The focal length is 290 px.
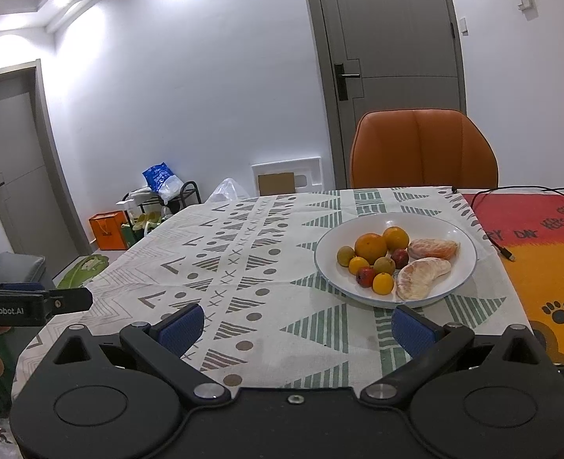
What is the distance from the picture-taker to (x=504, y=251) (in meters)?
0.339

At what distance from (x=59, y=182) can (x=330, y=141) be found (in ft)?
8.098

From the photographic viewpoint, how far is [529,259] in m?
0.316

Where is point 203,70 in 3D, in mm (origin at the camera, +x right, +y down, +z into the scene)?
(-542, -1073, 1733)

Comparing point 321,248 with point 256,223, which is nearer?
point 321,248

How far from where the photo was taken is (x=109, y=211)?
2.446m

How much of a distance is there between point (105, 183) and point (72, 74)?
44.90 inches

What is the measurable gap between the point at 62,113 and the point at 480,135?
3.177 m

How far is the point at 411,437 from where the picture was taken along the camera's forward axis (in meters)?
0.039

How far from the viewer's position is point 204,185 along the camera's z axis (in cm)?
212.2

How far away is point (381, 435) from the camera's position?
4.2 centimetres

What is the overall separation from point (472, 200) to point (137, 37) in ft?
7.750

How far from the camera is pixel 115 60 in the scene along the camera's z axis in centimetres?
178.8

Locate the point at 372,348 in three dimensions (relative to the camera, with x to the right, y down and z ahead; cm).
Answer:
(8.8, 11.7, 26.1)

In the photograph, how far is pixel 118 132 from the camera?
6.819ft

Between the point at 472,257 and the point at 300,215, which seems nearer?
the point at 472,257

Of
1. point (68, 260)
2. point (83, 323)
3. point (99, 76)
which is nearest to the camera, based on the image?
point (83, 323)

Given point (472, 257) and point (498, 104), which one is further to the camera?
point (498, 104)

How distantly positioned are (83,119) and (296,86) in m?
1.950

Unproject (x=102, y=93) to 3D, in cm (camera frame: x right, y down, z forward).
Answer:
(-152.8, -114.7, 194.1)

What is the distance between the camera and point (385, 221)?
42.5cm

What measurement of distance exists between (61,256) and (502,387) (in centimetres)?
318.1

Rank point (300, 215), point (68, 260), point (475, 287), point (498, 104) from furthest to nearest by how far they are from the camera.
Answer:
point (68, 260) → point (498, 104) → point (300, 215) → point (475, 287)
